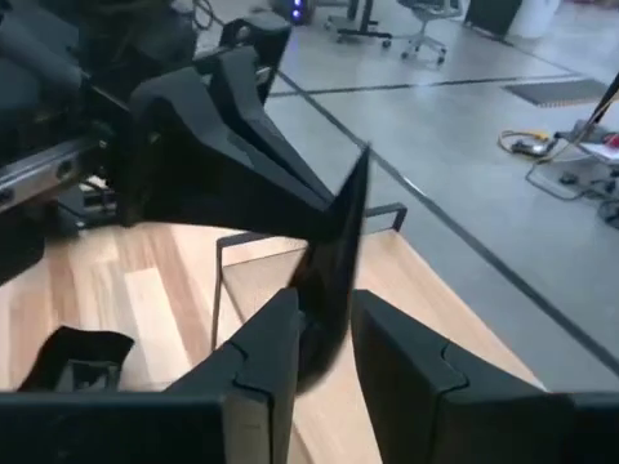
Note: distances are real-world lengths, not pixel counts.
From point <361, 398> to point <382, 25> it is 18.2 ft.
From point <410, 54> to point <575, 116> it is 5.9 ft.
From point <618, 195> to point <441, 170> it is 3.8 ft.
Measured from the camera, the closer of point <382, 25> and point <533, 231> is point <533, 231>.
From the viewpoint of this photo, point <618, 195> is 9.3 ft away.
Point <361, 398> appears at a camera distance of 0.9 ft.
In this photo, of point <575, 116> and point <441, 170>, the more distant one is point <575, 116>.
